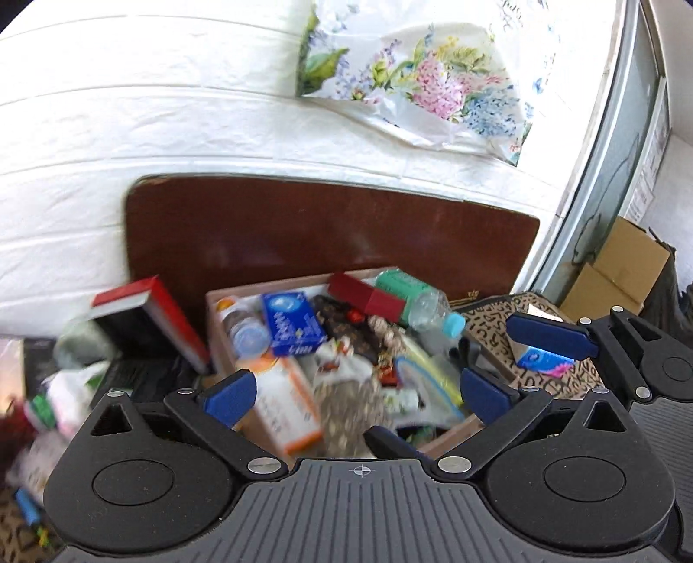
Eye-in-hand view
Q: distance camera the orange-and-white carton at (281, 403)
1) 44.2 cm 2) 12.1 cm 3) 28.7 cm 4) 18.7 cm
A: 3
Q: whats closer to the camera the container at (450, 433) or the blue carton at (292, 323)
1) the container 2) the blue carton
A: 1
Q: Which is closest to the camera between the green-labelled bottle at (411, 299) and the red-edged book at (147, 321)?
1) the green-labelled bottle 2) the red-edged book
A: 2
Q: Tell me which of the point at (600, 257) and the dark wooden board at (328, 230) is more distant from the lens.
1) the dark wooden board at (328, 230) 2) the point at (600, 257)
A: 2
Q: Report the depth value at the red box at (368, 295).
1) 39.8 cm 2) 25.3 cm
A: 1
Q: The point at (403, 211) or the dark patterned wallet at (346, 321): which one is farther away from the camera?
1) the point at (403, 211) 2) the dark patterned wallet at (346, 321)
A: 1
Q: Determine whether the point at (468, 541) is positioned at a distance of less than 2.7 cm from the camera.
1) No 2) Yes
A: 1
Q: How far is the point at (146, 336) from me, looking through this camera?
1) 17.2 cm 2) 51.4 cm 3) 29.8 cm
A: 3
